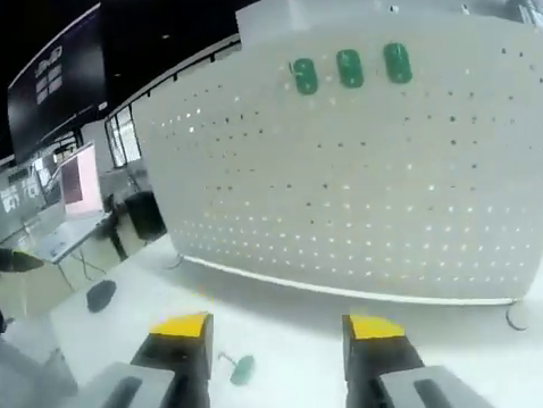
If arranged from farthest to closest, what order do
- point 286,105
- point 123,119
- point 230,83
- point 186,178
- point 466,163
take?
point 123,119 → point 186,178 → point 230,83 → point 286,105 → point 466,163

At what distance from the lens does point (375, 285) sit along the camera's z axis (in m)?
0.309

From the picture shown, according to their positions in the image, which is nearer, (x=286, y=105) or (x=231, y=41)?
(x=286, y=105)

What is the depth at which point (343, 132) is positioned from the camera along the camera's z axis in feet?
0.814

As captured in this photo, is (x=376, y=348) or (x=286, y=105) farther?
(x=286, y=105)

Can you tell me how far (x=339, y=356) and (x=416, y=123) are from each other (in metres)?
0.279

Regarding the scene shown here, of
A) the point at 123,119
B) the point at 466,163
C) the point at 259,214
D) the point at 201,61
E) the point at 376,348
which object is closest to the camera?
the point at 376,348

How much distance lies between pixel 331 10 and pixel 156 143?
2.793 m

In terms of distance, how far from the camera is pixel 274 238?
365 millimetres

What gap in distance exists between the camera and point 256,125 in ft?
0.983

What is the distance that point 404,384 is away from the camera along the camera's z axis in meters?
0.046

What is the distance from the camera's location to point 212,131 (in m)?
0.340

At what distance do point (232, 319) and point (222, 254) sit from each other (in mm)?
145

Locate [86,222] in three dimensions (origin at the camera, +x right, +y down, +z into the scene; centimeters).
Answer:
(-60.3, 6.0, 61.5)

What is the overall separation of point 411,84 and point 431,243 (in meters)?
0.184

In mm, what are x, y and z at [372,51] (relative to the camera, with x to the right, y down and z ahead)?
(102, -156, 194)

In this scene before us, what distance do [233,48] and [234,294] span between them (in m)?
4.085

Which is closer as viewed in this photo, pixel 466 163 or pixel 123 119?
pixel 466 163

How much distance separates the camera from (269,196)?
33.6cm

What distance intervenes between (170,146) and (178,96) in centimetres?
9.7

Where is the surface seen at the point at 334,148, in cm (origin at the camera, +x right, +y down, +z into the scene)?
(7.1, -6.3, 26.2)

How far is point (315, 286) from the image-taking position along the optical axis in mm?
367

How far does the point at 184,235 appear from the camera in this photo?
19.59 inches
